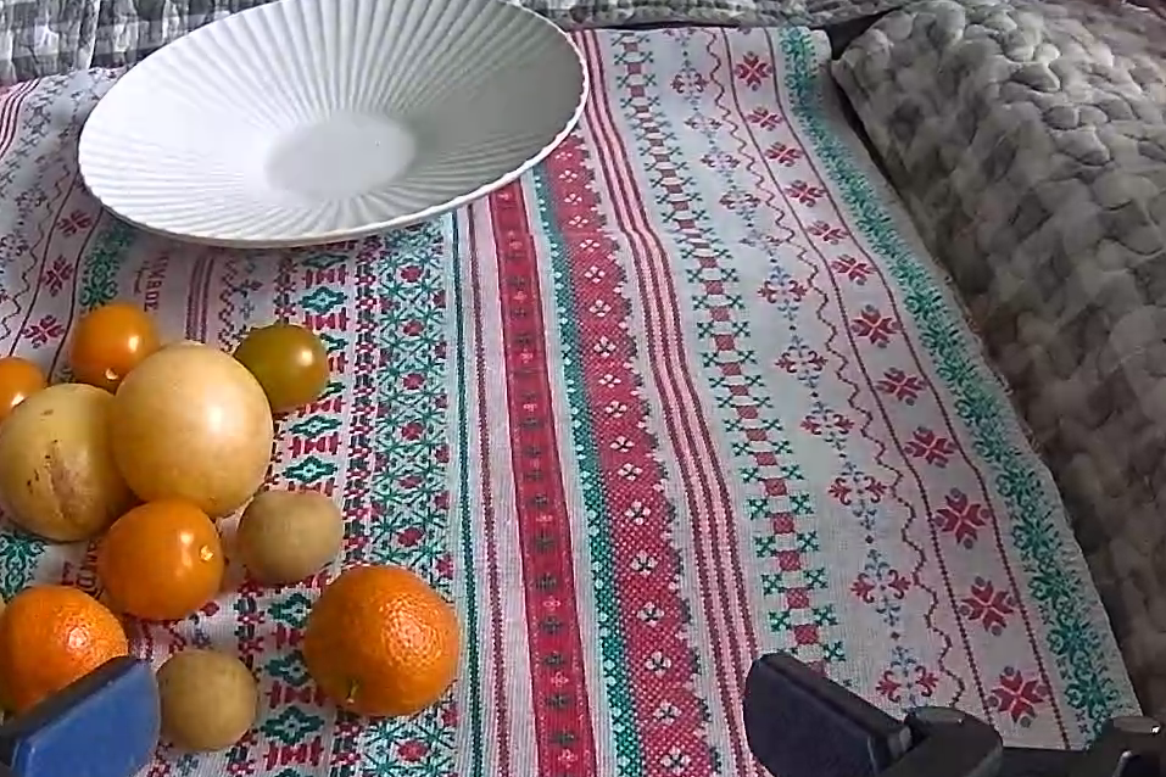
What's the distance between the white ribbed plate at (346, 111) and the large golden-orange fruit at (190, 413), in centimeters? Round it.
About 21cm apart.
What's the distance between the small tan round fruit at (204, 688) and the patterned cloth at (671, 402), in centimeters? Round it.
About 16cm apart.
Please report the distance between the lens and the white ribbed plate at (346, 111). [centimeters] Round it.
Its depth is about 40cm.
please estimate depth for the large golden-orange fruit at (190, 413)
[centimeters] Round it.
Around 24cm.
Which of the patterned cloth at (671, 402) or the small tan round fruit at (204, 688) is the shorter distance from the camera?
I'd say the small tan round fruit.
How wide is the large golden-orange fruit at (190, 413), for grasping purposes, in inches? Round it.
Looks like 2in.
